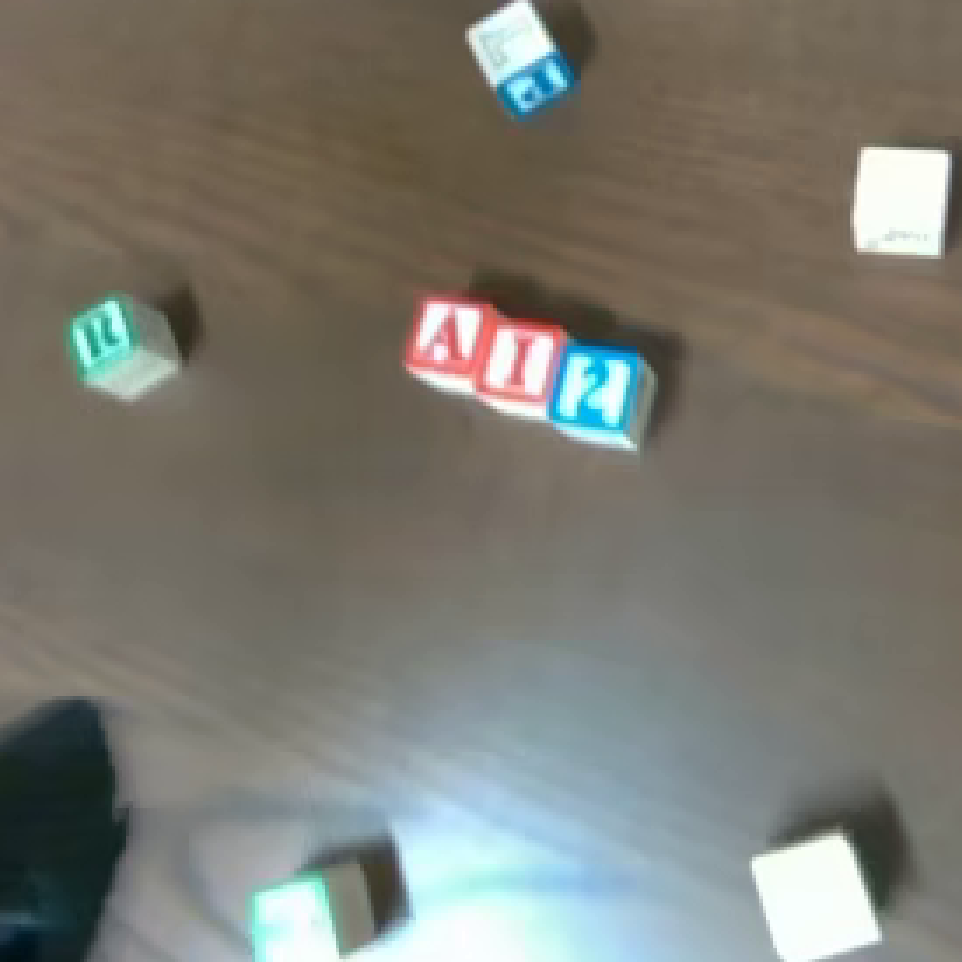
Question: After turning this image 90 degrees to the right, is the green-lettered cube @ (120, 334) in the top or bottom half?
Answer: top

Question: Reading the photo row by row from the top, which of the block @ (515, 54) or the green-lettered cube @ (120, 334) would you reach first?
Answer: the block

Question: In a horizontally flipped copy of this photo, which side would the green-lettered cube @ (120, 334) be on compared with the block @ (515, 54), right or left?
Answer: right

